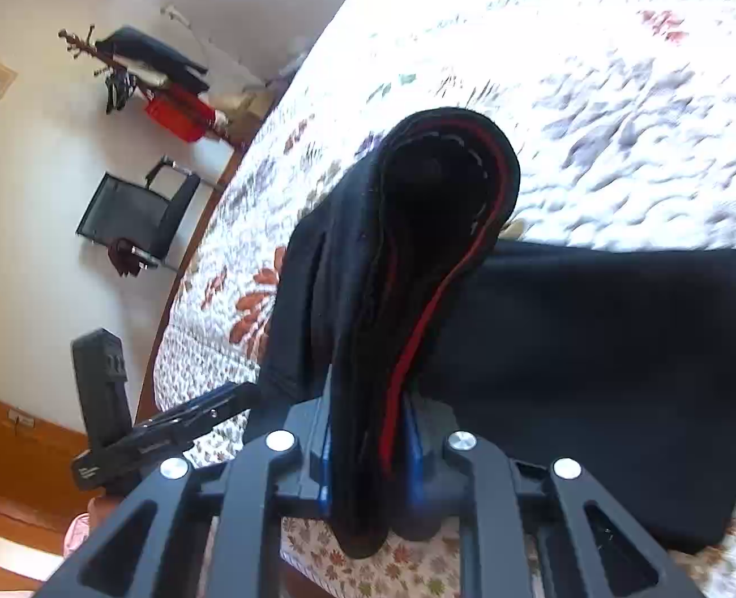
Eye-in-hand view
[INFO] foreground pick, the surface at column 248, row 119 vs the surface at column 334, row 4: surface at column 334, row 4
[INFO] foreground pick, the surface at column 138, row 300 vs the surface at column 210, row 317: surface at column 210, row 317
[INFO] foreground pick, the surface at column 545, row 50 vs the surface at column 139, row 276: surface at column 545, row 50
